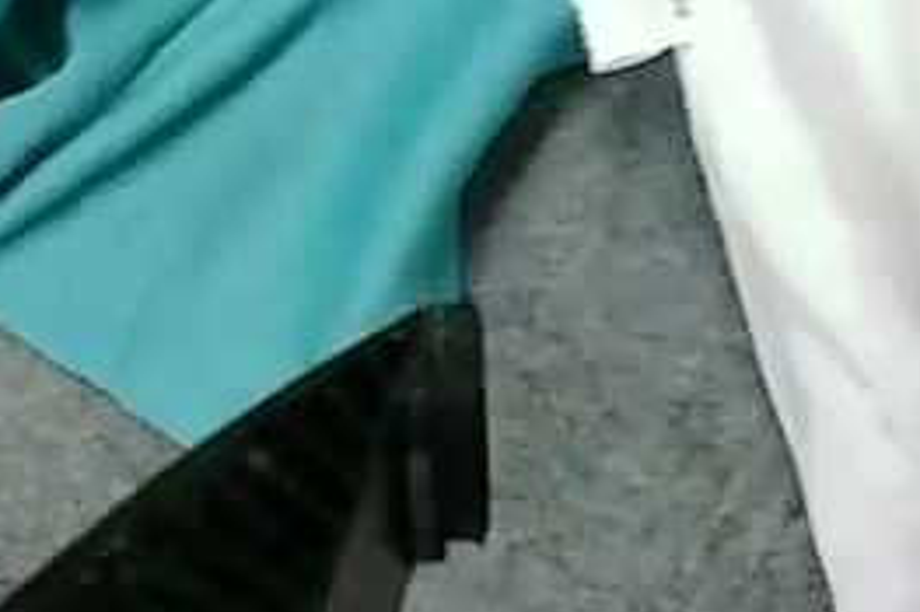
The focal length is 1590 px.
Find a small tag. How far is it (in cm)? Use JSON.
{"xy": [627, 19], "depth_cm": 25.9}
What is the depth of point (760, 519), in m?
0.256
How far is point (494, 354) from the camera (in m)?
0.261
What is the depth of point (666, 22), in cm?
26.0
